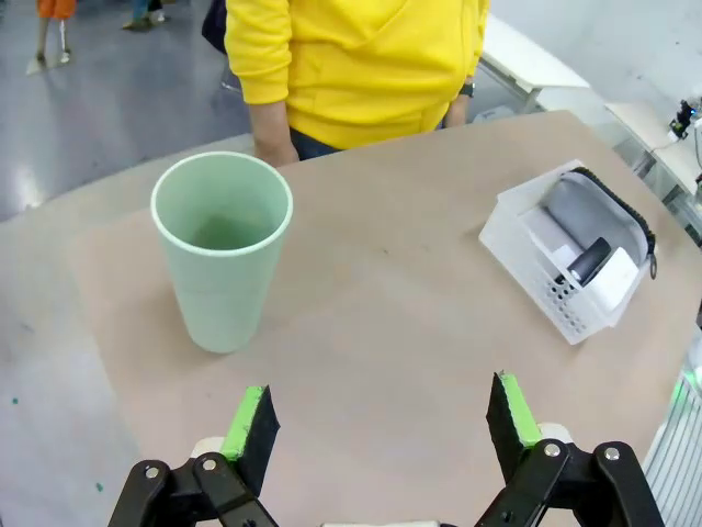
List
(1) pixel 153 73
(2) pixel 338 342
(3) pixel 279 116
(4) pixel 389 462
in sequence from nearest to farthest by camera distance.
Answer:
(4) pixel 389 462 → (2) pixel 338 342 → (3) pixel 279 116 → (1) pixel 153 73

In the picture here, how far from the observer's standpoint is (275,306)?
378mm

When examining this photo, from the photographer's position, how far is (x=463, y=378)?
0.39 metres

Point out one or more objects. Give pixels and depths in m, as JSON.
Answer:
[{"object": "cup", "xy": [221, 265], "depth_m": 0.214}]

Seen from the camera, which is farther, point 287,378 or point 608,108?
point 608,108

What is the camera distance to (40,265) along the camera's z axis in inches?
48.08

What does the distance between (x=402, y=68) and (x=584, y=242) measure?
0.40m

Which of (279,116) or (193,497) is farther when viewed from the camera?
(279,116)

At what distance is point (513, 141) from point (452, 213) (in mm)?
312

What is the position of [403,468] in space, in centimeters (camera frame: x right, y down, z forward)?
(3.9, 16.3, 32.2)

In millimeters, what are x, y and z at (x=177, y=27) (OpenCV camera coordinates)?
(-1425, -1995, 2424)

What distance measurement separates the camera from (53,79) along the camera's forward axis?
181.1 cm

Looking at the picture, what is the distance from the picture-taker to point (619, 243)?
0.52 metres

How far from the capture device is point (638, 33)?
7.269 ft

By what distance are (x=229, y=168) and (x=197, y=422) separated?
203 millimetres

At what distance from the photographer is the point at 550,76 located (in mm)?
1144

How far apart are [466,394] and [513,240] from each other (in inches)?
8.11

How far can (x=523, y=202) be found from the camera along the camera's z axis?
538 millimetres
